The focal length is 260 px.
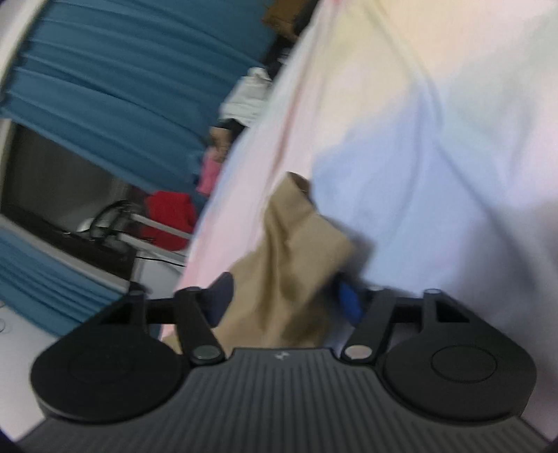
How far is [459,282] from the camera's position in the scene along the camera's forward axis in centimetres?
7.6

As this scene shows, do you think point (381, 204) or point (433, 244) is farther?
point (381, 204)

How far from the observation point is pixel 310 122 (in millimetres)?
257

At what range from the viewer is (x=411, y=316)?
76mm

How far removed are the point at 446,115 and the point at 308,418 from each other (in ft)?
0.46

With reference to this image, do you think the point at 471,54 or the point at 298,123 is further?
the point at 298,123

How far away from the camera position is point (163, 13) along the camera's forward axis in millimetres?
1087

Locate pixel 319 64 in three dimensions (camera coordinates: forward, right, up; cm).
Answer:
(30.8, 4.9, 20.9)

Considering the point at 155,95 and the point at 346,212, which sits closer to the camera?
the point at 346,212

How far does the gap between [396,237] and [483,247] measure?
4.5 cm

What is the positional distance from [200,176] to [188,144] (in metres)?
0.23

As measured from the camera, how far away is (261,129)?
1.242 feet

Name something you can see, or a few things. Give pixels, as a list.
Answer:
- crumpled tan sleeve [296,244]

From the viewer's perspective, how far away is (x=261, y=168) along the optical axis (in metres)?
0.32

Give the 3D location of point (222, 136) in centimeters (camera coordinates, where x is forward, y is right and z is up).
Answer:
(106.9, -26.5, 35.3)

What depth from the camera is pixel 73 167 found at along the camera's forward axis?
133.0cm

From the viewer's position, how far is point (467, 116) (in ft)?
0.31

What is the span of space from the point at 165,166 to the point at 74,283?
103.0cm
